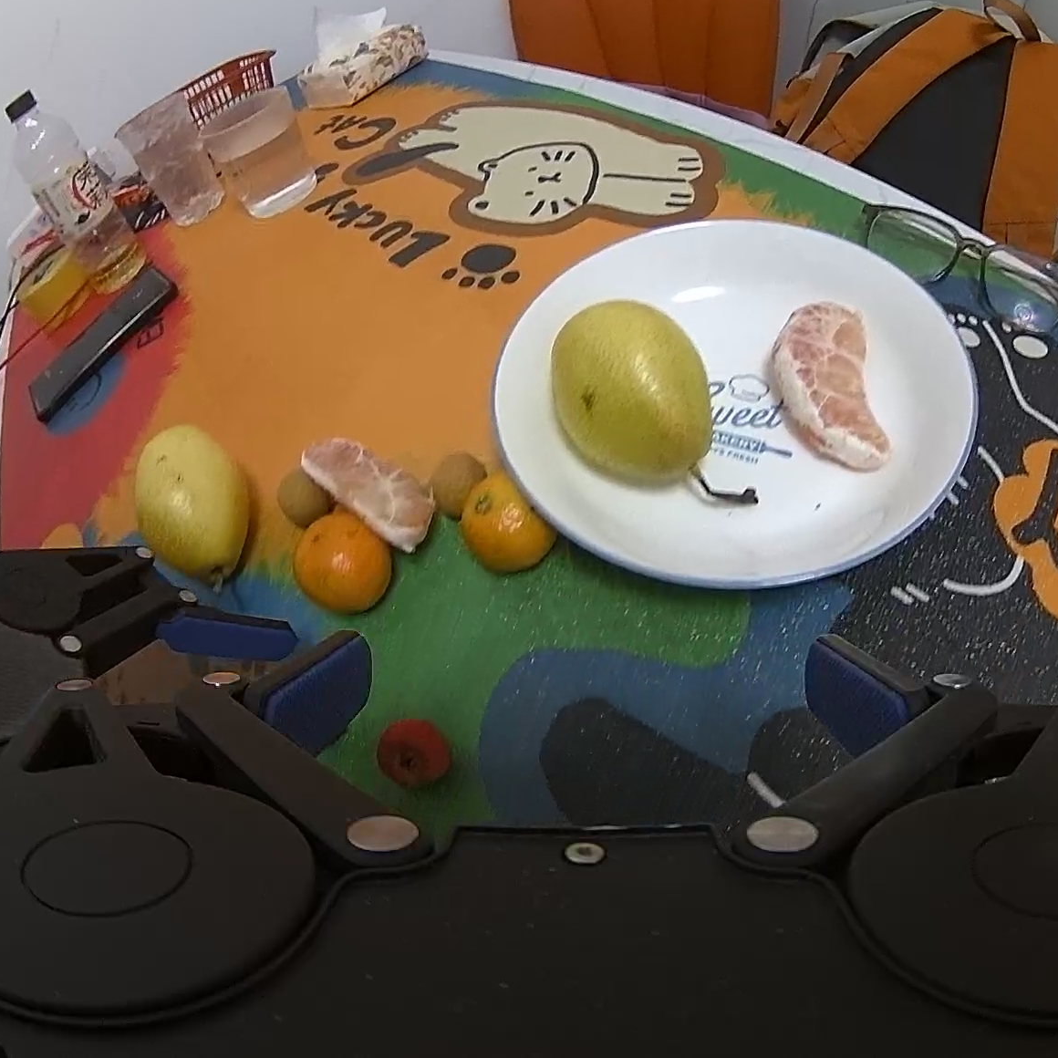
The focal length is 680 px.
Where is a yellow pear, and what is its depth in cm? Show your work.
Pixel: (629, 393)
Edge pixels: (617, 300), (642, 486)
Apparent size = sqrt((642 - 617)^2 + (486 - 300)^2) = 188 px
Actual size: about 7.5 cm
Distance from the camera = focal length * actual size / apparent size = 680 * 7.5 / 188 = 27.1 cm
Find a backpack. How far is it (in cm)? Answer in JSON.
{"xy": [958, 119], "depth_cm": 50.9}
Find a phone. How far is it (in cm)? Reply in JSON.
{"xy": [105, 343], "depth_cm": 44.9}
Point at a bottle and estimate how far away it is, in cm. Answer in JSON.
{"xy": [68, 183], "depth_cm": 43.6}
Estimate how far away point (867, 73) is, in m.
0.56
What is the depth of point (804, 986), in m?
0.04
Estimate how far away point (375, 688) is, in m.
0.26
